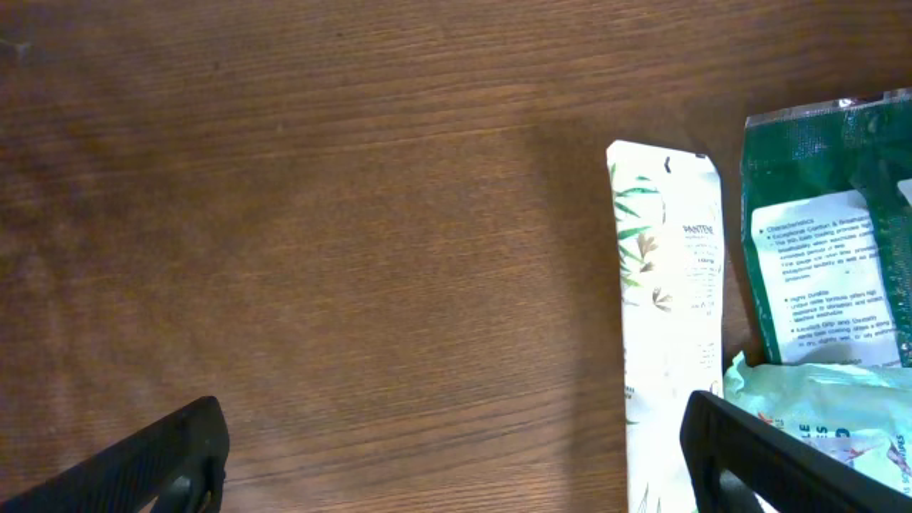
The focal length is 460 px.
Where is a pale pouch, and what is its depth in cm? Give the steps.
Pixel: (666, 193)
Opposite edges: (623, 328), (720, 322)
Size in the image = sqrt((720 - 623)**2 + (328 - 322)**2) = 97 px
True size ~ 4.3 cm
Distance from the camera = focal length * true size / size in the image = 460 * 4.3 / 97 = 20.4 cm
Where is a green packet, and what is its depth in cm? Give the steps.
Pixel: (828, 150)
Opposite edges: (826, 103), (826, 362)
Size in the image = 362 - 103 = 259 px
True size ~ 12.7 cm
Distance from the camera = focal length * true size / size in the image = 460 * 12.7 / 259 = 22.6 cm
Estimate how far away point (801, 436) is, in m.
0.197
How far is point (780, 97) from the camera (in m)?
0.239
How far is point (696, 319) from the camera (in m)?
0.193
